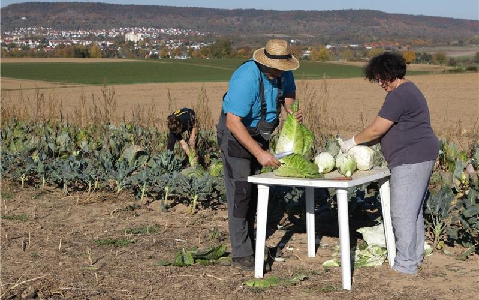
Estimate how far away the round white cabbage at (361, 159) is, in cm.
474.2
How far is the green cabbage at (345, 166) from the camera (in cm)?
461.7
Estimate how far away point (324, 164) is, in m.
4.742
